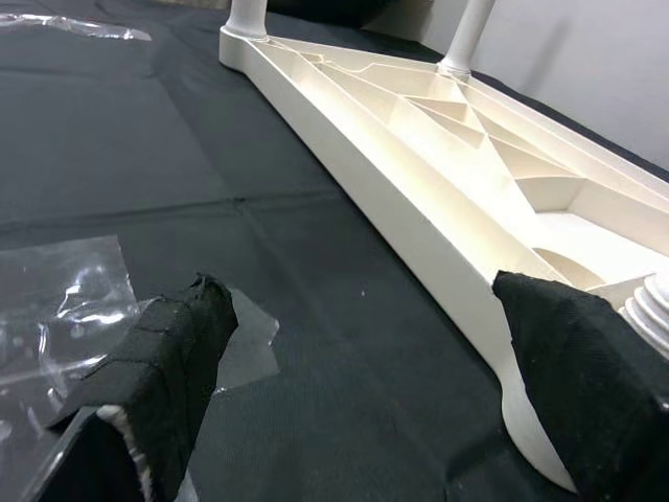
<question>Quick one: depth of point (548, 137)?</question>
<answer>about 435 mm</answer>
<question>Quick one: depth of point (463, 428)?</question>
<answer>about 169 mm</answer>
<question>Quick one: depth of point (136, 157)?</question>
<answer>about 259 mm</answer>
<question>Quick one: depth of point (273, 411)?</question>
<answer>about 152 mm</answer>
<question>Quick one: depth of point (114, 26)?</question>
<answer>about 458 mm</answer>
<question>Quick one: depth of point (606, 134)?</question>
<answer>about 683 mm</answer>
